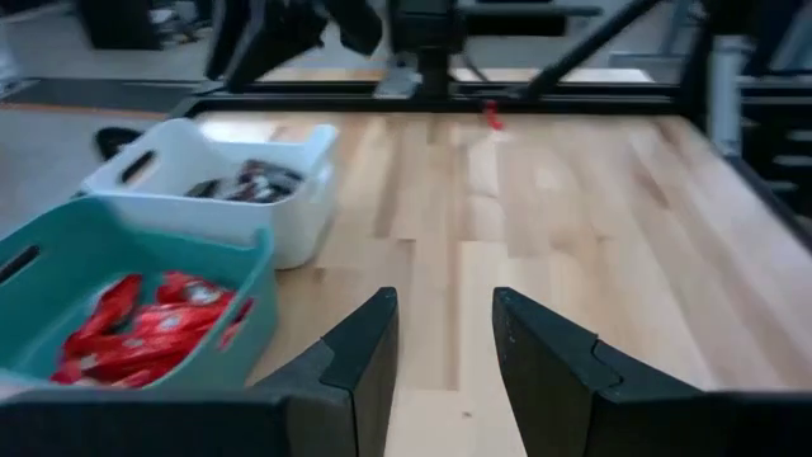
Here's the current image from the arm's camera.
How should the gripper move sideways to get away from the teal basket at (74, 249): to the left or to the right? Right
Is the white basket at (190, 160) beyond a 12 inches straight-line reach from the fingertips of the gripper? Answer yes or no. Yes
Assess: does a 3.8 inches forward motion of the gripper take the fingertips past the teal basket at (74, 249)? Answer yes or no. No
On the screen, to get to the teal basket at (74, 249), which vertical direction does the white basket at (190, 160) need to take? Down
